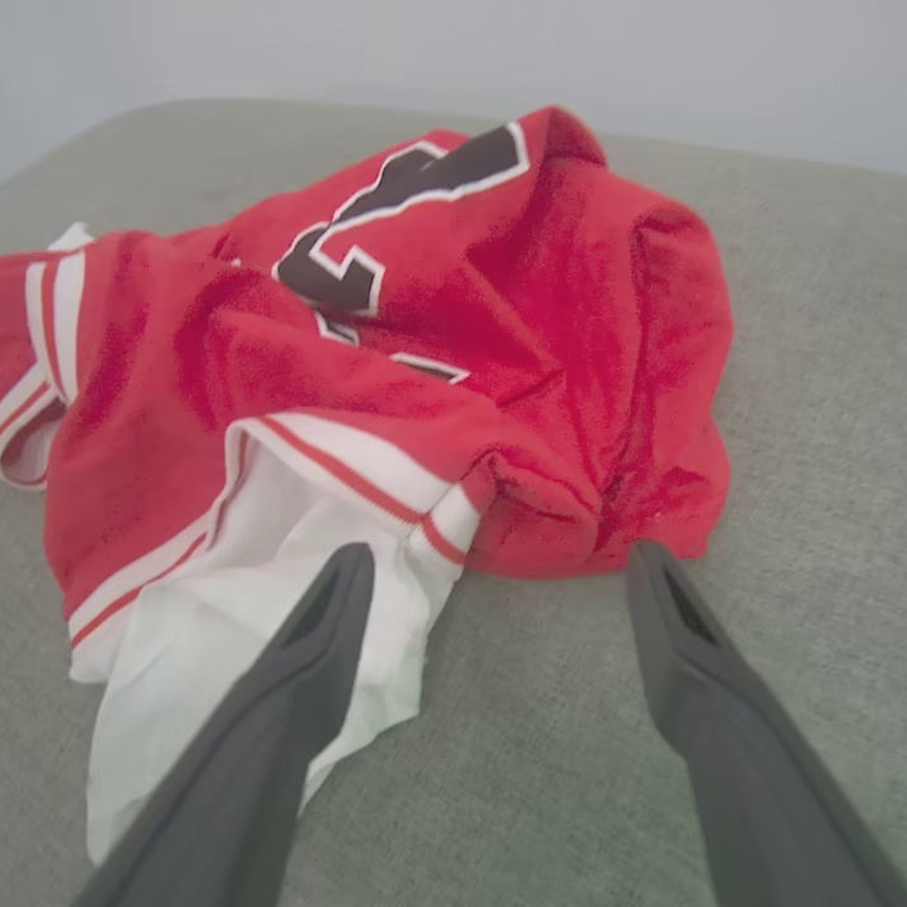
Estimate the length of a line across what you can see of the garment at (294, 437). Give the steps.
Physical span ≈ 21.1 cm
Endpoints: (45, 544), (717, 257)
Span in pixels = √((717 - 45)² + (544 - 257)²) = 731 px
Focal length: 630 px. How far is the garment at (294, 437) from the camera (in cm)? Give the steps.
Depth = focal length × physical span / span in pixels = 630 × 21.1 / 731 = 18.2 cm
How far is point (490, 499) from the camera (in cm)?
15.2
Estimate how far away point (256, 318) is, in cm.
18.0
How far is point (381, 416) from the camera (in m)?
0.155
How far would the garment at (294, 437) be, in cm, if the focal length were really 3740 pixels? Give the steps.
Depth = focal length × physical span / span in pixels = 3740 × 21.1 / 731 = 108.0 cm
